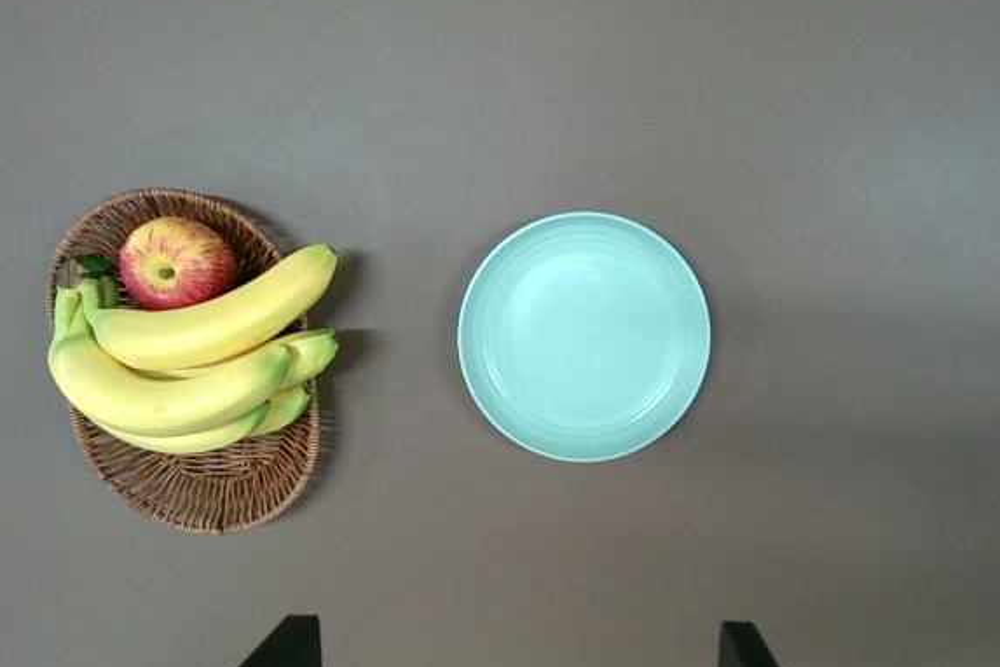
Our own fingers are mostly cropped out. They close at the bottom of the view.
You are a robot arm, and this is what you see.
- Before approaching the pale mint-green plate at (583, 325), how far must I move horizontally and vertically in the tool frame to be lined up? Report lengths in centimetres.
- Move the gripper 3 centimetres to the right and 9 centimetres up.
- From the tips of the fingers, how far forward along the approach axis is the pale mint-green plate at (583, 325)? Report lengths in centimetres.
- 40 centimetres.
